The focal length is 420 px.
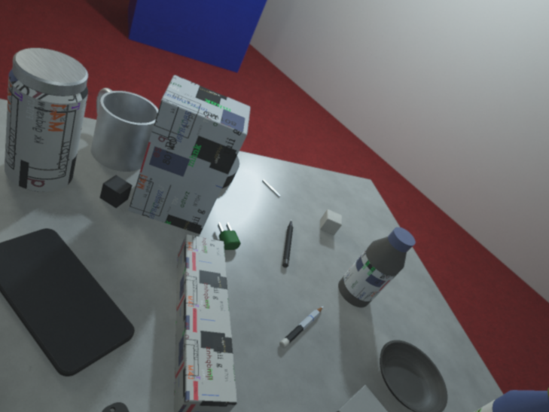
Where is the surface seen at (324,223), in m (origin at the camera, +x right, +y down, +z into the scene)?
(0.076, 0.027, 0.644)

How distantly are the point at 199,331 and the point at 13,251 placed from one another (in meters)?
0.195

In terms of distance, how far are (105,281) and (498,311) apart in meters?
2.228

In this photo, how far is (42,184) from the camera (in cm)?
45.8

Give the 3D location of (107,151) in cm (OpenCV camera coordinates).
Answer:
(-21.5, -7.0, 53.3)

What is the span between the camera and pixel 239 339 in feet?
1.454

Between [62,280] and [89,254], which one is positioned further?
[89,254]

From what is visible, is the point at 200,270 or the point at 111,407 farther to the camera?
the point at 200,270

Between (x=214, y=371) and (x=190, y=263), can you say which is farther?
(x=190, y=263)

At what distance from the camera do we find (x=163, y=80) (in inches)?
95.37

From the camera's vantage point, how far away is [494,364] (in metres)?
1.833

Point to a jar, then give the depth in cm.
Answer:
(44, 119), 40.6 cm

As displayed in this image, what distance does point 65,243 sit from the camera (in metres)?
0.426

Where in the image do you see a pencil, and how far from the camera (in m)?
[300,328], 0.480 m

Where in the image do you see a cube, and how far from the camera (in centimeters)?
(115, 191), 48.9 centimeters

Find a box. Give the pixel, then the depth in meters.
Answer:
(202, 333), 0.387 meters

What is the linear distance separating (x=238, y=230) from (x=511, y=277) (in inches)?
95.97

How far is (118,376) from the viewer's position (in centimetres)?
36.1

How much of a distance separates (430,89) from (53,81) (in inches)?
103.38

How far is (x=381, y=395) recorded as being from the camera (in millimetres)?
471

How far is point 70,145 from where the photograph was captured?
44.7 centimetres
